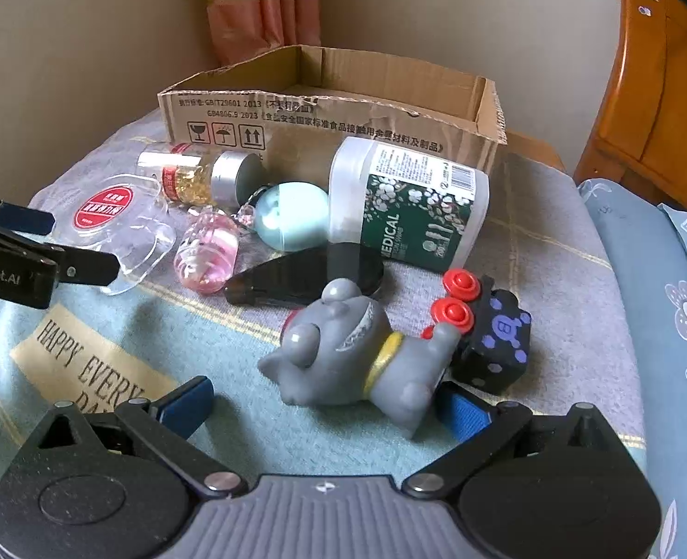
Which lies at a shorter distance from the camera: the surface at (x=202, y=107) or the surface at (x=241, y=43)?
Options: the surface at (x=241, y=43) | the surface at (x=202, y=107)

the surface at (x=202, y=107)

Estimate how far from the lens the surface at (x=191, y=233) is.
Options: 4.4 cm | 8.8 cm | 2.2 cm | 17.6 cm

17.6 cm

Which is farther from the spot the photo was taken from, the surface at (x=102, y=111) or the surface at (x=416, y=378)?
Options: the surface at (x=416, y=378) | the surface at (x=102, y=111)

the surface at (x=102, y=111)

